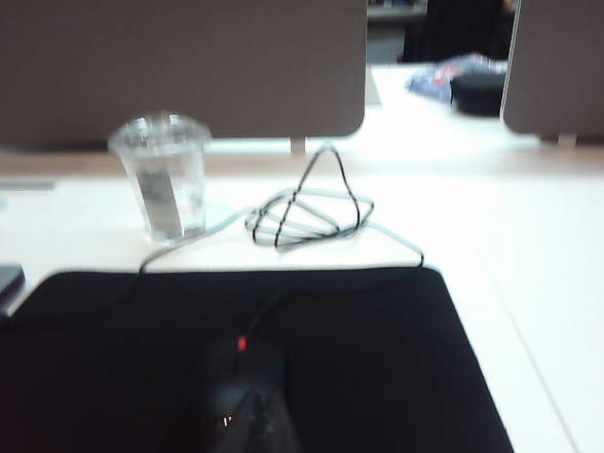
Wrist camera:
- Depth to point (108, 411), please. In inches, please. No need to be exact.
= 12
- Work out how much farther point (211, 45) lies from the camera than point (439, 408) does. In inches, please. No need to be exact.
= 14
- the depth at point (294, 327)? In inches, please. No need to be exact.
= 14
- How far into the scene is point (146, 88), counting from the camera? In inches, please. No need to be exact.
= 27
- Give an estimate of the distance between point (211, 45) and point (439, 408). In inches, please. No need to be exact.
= 22
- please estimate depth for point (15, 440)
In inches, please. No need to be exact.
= 11
